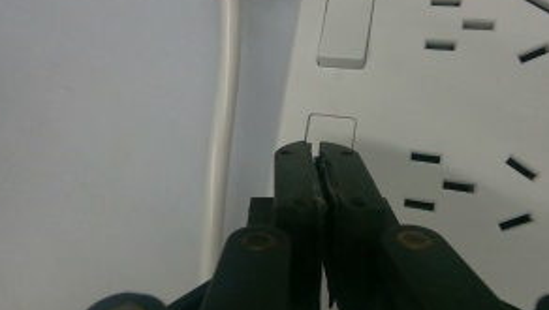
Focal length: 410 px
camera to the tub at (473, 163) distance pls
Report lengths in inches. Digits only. Tub not found
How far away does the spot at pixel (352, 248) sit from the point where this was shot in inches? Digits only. 2.6
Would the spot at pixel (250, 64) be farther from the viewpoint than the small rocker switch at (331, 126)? Yes
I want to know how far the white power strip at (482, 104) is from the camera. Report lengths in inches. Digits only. 4.2
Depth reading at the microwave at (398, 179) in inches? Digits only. Not in the image
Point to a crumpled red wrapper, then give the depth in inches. No crumpled red wrapper in this image
